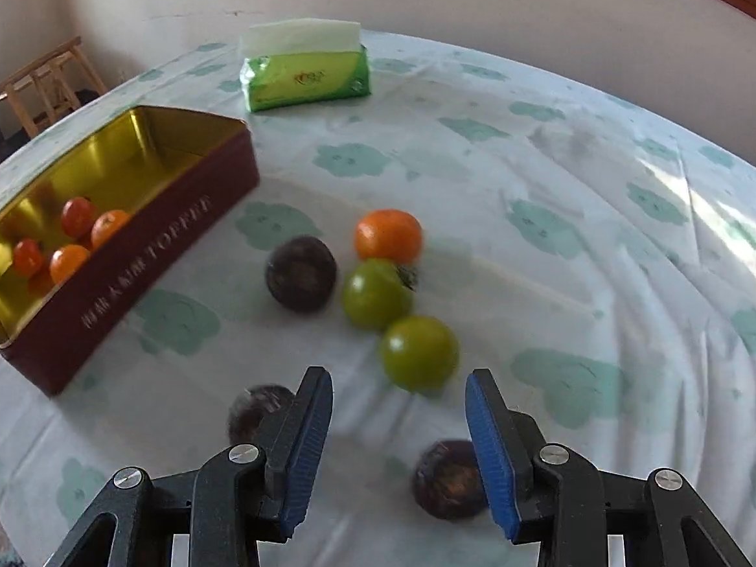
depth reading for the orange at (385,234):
220 millimeters.
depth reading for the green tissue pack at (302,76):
367 millimeters.
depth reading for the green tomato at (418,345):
171 millimeters.
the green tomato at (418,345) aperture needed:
34 millimeters.
